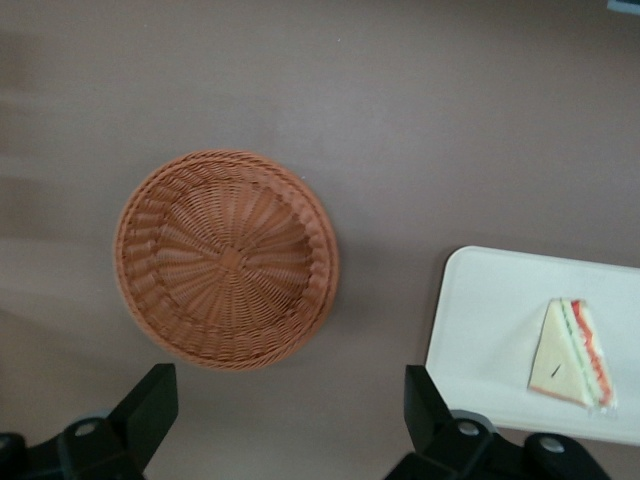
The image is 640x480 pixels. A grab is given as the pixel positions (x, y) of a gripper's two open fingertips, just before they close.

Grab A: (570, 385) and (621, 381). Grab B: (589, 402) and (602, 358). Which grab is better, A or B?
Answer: A

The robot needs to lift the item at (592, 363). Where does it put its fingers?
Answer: [[569, 408], [622, 371]]

